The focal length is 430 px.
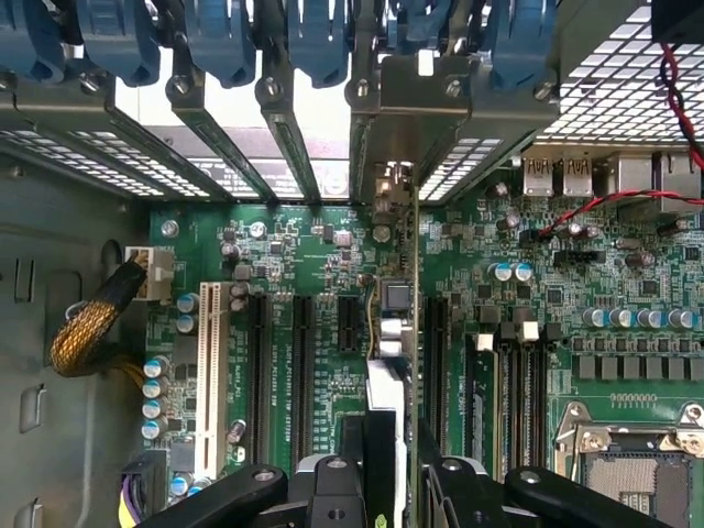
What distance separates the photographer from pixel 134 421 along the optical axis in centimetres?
20.3

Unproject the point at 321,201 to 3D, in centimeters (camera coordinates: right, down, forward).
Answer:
(-1.4, -3.2, 20.5)

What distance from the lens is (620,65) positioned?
0.114 m

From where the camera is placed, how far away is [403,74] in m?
0.096

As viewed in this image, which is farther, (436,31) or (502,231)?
(502,231)

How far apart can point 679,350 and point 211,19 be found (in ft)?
0.774

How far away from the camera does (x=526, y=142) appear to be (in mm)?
116

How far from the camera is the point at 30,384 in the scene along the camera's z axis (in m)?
0.142

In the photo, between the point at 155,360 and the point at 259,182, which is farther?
the point at 155,360

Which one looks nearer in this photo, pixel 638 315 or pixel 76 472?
pixel 76 472

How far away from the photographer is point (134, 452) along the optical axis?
0.666 ft

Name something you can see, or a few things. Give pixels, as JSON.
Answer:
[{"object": "braided cable", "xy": [94, 323]}, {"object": "gpu", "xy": [391, 331]}]

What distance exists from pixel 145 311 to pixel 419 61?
0.556 ft

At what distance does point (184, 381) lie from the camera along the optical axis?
0.661ft

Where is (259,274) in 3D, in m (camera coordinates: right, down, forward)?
(-0.043, 0.003, 0.204)

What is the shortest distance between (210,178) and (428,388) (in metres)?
0.132

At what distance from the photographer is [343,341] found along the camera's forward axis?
0.650ft

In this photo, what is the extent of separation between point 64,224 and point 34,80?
0.252 ft
